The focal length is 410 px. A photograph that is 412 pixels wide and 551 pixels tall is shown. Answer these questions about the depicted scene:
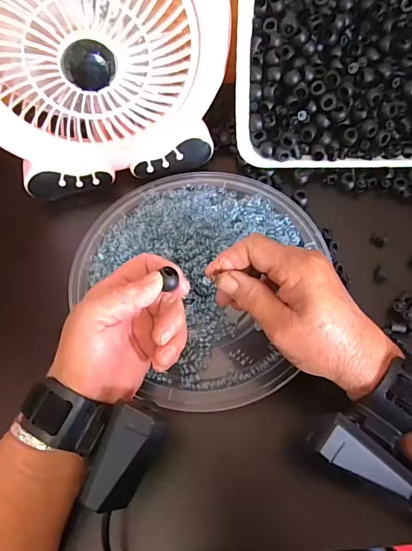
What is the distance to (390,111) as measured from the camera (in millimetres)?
411

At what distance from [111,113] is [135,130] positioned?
40 millimetres

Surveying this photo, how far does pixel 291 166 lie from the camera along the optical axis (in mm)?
432

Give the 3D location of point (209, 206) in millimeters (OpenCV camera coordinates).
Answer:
(3, -68, 404)

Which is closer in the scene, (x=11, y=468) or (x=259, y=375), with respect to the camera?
(x=11, y=468)

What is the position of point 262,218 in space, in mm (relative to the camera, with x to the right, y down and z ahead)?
(56, -56, 404)

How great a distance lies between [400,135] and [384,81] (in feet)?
0.18

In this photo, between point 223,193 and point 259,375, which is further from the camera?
point 223,193

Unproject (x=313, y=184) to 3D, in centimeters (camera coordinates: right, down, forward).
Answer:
(12.0, -10.1, 45.7)

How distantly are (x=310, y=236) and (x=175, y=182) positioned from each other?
0.15 metres

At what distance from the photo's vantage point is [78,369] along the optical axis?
0.26m

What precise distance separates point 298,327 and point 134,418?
0.392 feet

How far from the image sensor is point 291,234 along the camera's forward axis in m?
0.40

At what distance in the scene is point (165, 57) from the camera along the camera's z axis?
13.85 inches

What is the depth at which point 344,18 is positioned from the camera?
404 millimetres

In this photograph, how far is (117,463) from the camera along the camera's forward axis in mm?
253

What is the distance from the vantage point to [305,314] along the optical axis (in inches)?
10.21

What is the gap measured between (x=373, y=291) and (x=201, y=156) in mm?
222

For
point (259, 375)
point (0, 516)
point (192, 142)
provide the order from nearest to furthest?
point (0, 516) → point (259, 375) → point (192, 142)

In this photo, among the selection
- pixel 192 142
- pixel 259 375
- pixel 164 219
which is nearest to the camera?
pixel 259 375

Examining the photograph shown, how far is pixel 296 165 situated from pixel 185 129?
0.12 meters

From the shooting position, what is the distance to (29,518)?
10.08 inches

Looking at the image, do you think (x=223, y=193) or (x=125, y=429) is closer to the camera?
(x=125, y=429)
